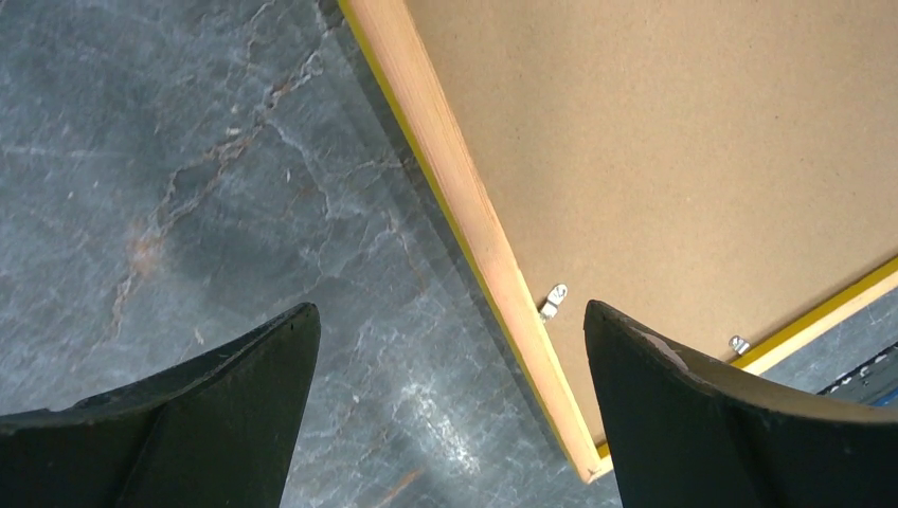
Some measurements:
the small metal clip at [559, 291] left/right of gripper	Right
